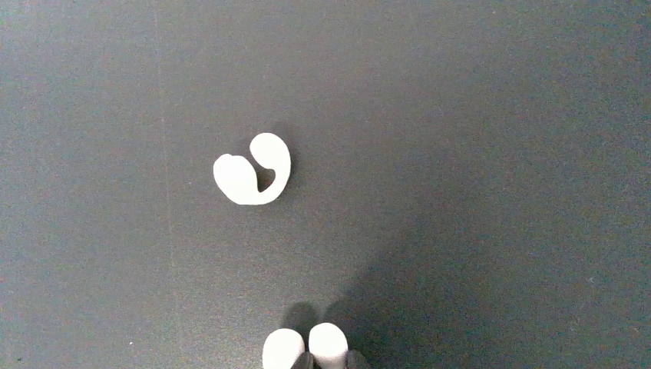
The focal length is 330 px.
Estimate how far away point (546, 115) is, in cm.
10.3
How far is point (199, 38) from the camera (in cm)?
14.9
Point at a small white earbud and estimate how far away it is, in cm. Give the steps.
Position in the image: (328, 344)
Edge pixels: (308, 345), (347, 345)
Size in pixels = 347 - 308 = 39 px
True size ≈ 1.3 cm
Distance from the camera = focal length × true size / size in pixels = 330 × 1.3 / 39 = 11.0 cm
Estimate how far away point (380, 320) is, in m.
0.110
